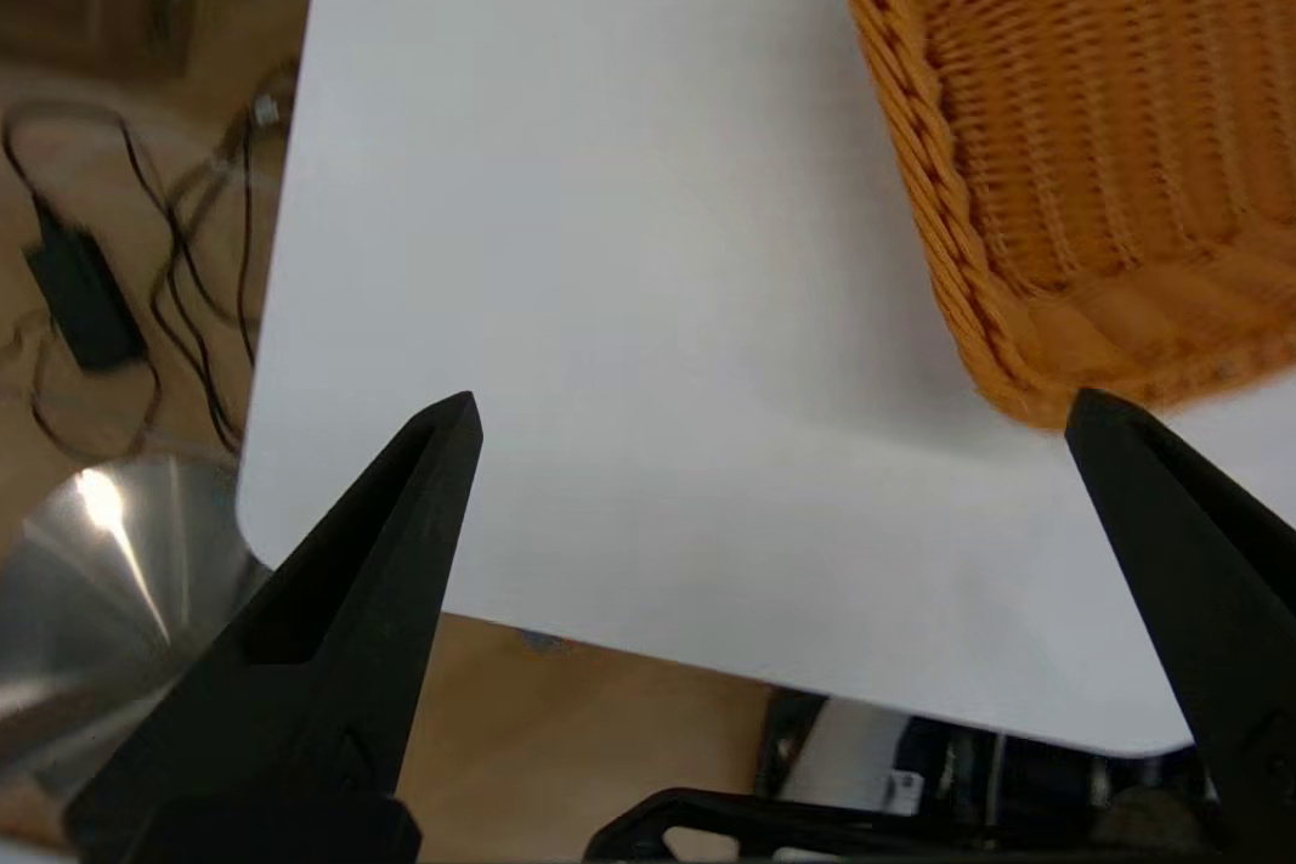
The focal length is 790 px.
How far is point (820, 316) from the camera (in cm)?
32.0
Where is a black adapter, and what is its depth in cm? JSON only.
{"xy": [79, 297], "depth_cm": 106.0}
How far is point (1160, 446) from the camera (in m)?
0.105
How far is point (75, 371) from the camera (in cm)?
108.8
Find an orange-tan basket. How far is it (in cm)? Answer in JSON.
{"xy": [1155, 182], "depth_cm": 30.6}
